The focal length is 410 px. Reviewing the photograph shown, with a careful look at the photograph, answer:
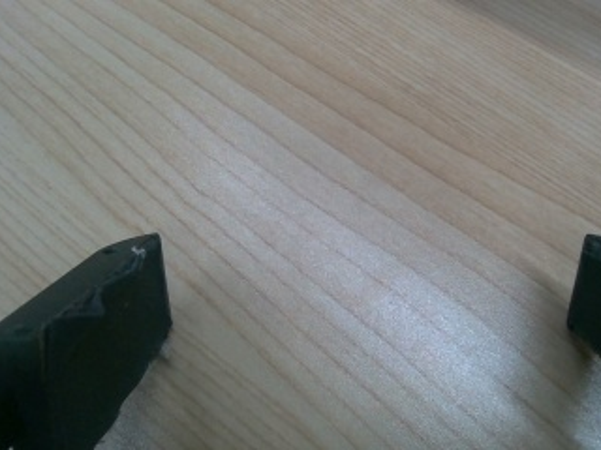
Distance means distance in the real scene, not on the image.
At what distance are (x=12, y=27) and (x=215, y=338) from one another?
13.8 cm

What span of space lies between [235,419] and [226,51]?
4.44 inches

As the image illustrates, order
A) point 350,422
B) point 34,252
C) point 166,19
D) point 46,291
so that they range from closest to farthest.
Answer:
1. point 46,291
2. point 350,422
3. point 34,252
4. point 166,19

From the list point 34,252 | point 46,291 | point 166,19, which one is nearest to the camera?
point 46,291

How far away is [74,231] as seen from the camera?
0.113m

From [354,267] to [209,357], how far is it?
0.040 m

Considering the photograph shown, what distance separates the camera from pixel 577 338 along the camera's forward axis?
90 millimetres

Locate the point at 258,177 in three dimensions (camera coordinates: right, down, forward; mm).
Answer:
(-12, -13, 116)

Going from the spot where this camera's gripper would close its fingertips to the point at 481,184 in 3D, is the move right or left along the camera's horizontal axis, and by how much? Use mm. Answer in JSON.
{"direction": "right", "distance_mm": 33}

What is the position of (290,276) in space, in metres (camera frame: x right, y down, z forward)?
(-0.002, 0.013, 0.103)

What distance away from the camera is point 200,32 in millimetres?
145

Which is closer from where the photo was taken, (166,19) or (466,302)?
(466,302)

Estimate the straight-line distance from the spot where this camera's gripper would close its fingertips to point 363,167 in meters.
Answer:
0.023

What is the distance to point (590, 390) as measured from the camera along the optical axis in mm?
85

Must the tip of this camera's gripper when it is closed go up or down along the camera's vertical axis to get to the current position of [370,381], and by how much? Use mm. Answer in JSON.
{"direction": "down", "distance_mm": 29}

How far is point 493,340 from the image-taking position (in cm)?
9.2

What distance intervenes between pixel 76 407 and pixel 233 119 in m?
0.089

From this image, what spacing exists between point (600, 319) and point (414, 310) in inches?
1.49

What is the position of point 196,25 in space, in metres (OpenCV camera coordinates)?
(-0.036, -0.071, 0.146)

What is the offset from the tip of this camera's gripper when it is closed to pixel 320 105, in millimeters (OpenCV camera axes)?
(-11, -43, 15)

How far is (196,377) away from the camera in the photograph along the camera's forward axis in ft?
0.308

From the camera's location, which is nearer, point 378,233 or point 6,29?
point 378,233

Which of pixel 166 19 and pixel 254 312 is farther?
pixel 166 19

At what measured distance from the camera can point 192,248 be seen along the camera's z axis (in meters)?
0.108

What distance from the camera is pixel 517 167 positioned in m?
0.111

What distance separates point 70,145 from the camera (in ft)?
0.414
